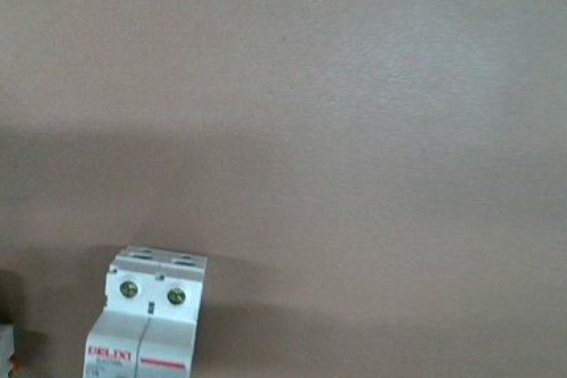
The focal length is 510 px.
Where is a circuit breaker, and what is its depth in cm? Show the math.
Location: (139, 374)
Endpoints: (84, 351), (190, 367)
Size in the image = √((190 - 84)² + (367 - 351)²) = 107 px
Physical size ≈ 3.6 cm
Depth = focal length · physical size / size in the image = 510 · 3.6 / 107 = 17.2 cm
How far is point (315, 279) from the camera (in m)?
0.23
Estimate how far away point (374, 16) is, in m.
0.21
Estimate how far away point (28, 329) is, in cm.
24.1
